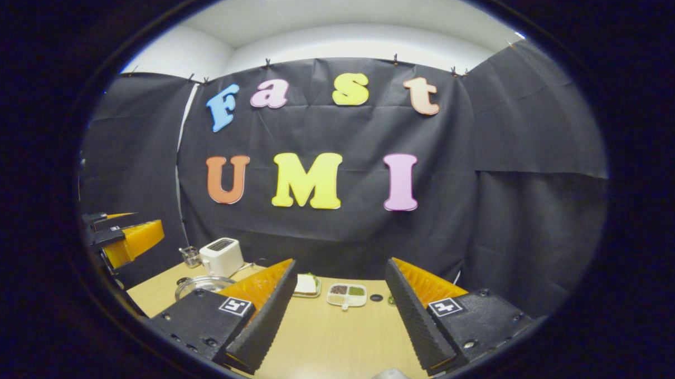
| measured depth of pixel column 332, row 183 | 88.0 cm |
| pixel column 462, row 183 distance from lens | 78.2 cm |
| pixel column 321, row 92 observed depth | 86.2 cm |
